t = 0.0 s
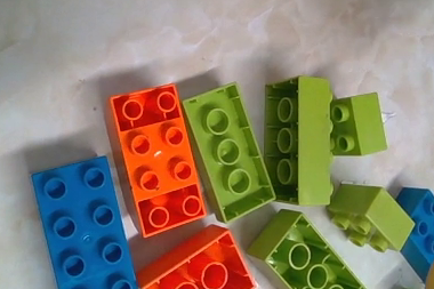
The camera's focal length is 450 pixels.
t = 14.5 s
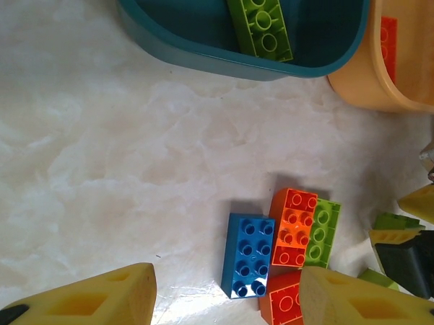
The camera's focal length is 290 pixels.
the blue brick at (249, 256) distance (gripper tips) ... 5 inches
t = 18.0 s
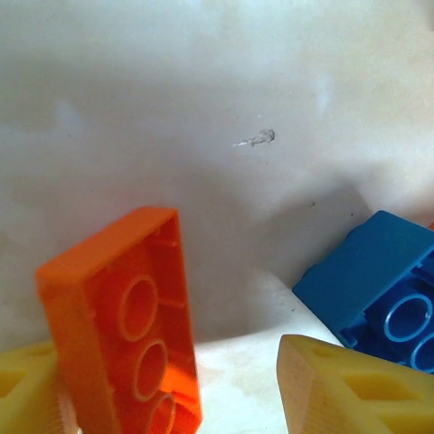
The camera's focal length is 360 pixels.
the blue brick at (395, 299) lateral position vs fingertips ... right 2 inches
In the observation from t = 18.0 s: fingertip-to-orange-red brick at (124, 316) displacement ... left 0 inches; up 1 inch; back 1 inch
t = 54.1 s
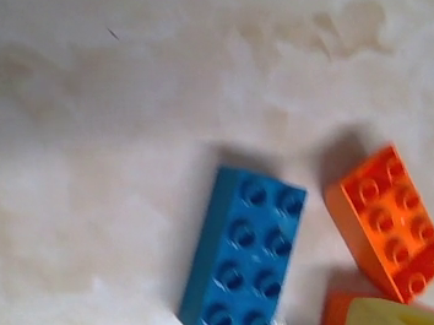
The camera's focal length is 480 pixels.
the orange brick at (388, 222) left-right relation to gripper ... right
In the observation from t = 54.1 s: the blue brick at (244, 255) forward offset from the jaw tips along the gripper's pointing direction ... 3 inches
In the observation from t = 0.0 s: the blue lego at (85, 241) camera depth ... 7 inches
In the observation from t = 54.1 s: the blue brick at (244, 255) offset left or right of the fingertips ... right 1 inch
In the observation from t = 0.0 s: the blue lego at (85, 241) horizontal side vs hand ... left
